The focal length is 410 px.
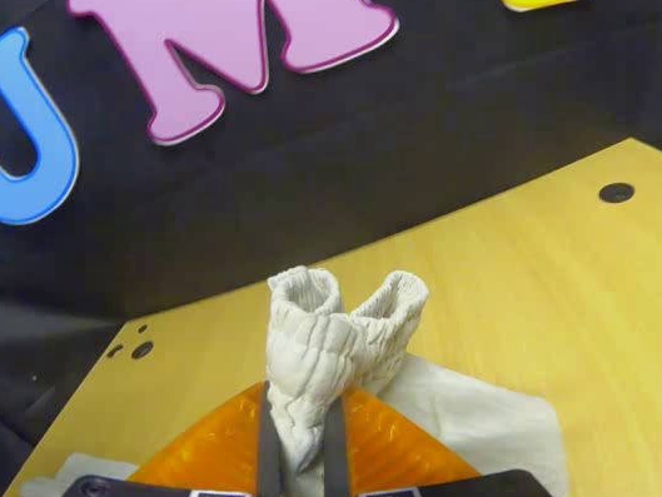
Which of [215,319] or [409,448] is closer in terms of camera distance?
[409,448]

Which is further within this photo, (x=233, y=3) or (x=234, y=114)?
(x=234, y=114)

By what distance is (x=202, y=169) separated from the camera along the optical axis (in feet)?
1.710

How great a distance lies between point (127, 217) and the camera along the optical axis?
564 millimetres

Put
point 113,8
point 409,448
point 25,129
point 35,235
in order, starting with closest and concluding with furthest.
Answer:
point 409,448 → point 113,8 → point 25,129 → point 35,235

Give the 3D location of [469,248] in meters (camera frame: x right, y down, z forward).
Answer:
(0.196, 0.003, 0.537)

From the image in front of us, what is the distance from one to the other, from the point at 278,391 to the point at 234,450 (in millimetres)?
35

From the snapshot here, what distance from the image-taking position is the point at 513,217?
0.544m

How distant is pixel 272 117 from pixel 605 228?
460 mm

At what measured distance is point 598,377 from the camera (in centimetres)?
27.0

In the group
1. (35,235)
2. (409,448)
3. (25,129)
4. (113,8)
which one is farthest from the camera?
(35,235)

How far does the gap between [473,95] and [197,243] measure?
0.492 meters

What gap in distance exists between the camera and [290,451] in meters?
0.103

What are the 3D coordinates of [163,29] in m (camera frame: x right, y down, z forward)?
(-0.200, -0.299, 0.382)

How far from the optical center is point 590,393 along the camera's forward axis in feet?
0.860

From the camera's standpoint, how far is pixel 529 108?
19.62 inches

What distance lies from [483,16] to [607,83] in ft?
0.843

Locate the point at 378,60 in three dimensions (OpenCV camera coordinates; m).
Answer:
(0.064, -0.261, 0.440)

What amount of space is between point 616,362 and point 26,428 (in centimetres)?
111.5

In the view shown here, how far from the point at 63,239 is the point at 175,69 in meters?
0.401

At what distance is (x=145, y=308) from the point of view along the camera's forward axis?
729 millimetres

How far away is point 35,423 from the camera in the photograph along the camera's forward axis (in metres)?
0.675

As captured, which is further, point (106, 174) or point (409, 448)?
point (106, 174)
